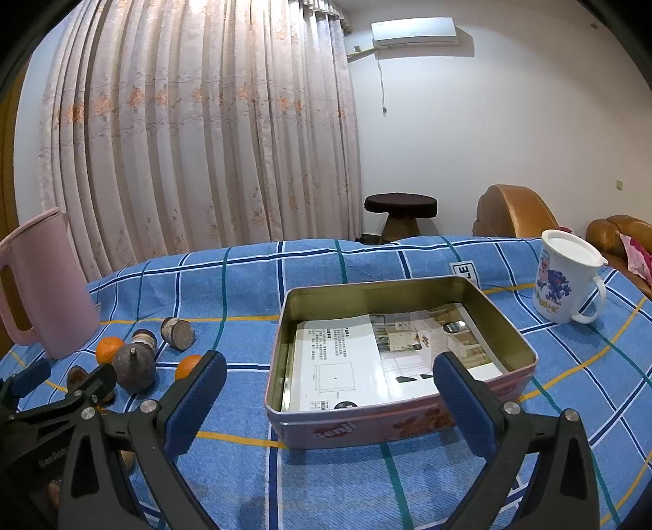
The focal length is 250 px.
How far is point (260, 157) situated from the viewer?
1293mm

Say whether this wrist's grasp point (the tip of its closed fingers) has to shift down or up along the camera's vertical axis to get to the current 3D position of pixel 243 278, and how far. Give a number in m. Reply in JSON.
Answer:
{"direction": "up", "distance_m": 0.040}

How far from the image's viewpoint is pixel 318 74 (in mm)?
1500

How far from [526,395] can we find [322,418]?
6.98 inches

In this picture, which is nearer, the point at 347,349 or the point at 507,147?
the point at 347,349

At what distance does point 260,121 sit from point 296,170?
0.453 m

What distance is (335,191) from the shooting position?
2.009 m

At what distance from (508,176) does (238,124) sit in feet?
7.299

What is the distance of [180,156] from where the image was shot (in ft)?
3.014

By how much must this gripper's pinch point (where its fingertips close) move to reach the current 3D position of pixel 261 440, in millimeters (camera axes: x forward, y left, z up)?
(23, 51, -81)

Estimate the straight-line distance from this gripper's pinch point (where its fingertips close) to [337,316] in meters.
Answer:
0.148

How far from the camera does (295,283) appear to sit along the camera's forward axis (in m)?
0.300

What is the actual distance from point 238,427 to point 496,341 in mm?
240

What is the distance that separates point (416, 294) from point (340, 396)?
0.142 metres

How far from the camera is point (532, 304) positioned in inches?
10.30

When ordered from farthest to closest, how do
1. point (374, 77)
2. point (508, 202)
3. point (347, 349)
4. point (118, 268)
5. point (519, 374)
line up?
point (374, 77), point (508, 202), point (118, 268), point (347, 349), point (519, 374)

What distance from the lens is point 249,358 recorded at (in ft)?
0.765

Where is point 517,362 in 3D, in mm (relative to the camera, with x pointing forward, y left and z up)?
(159, -160, -69)

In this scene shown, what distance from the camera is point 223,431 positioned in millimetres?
155

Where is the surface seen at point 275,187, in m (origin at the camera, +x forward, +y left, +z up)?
(1.393, 0.317, 0.552)

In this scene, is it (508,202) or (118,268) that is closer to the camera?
(118,268)

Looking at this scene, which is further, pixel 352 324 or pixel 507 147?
pixel 507 147

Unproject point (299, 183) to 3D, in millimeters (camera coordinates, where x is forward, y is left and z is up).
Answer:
(1611, 197, 664)

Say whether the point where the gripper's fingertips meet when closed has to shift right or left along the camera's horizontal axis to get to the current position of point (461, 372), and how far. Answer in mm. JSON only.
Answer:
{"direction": "right", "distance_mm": 51}

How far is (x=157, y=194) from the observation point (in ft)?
2.745

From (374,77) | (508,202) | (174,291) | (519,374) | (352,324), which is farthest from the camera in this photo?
(374,77)

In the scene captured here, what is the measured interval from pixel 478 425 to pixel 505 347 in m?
0.161
